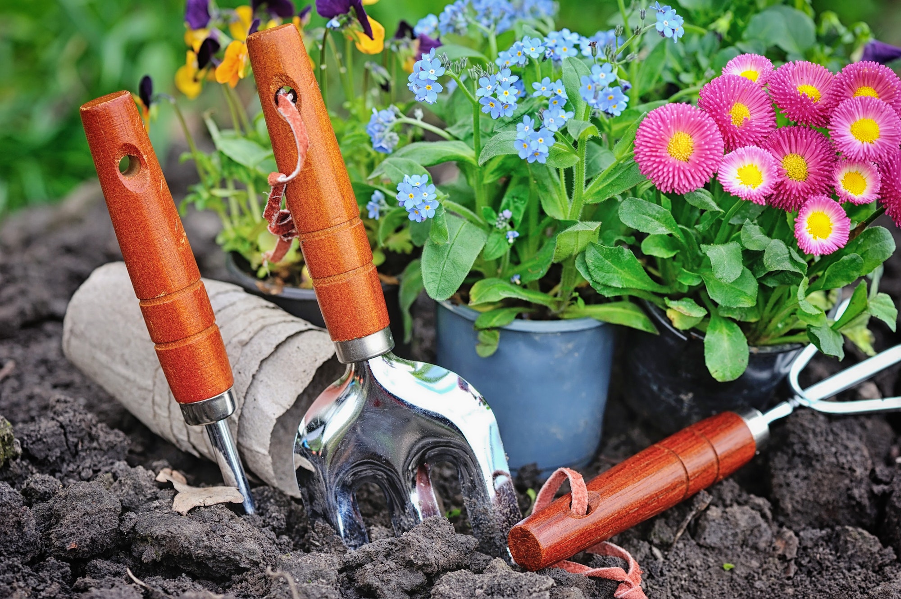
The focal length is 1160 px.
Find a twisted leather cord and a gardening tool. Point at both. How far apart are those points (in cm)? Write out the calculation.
Twisted leather cord: pixel (281, 182), depth ≈ 44.1 cm
Gardening tool: pixel (355, 316), depth ≈ 45.9 cm
Offset across the image ≈ 5.8 cm
Depth offset = 45.9 − 44.1 = 1.8 cm
Total distance = √(offset across the image² + depth offset²) = √(5.8² + 1.8²) = 6.1 cm
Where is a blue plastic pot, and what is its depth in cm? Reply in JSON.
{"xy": [535, 382], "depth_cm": 52.0}
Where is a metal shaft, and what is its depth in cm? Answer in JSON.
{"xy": [229, 461], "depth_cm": 48.1}
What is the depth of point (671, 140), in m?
0.452
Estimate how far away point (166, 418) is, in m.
0.520
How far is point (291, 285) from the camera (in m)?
0.576
